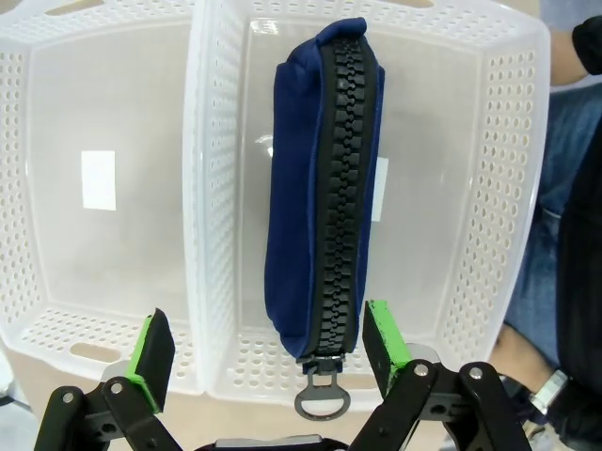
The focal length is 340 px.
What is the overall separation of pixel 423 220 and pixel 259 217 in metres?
0.135

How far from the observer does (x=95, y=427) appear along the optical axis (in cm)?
8.5

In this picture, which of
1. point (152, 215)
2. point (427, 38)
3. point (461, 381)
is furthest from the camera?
point (152, 215)

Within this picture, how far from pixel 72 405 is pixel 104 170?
0.805ft

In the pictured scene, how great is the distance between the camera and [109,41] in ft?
0.777

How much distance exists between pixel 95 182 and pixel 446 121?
1.005ft

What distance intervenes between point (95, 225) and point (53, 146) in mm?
91

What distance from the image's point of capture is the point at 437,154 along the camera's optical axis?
24.9 cm

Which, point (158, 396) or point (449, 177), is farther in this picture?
point (449, 177)

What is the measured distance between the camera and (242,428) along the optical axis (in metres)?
0.348

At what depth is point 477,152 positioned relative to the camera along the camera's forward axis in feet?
0.791

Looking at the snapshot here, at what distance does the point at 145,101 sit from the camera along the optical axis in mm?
254

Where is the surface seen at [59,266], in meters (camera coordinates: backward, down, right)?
(-0.301, 0.032, -0.248)

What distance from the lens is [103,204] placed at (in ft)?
0.929

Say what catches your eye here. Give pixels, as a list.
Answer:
- navy zip pouch (322,182)

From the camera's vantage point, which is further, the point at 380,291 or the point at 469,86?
the point at 380,291

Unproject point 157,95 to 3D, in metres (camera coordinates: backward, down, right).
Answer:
(-0.251, -0.116, -0.113)

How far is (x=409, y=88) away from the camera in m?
0.240
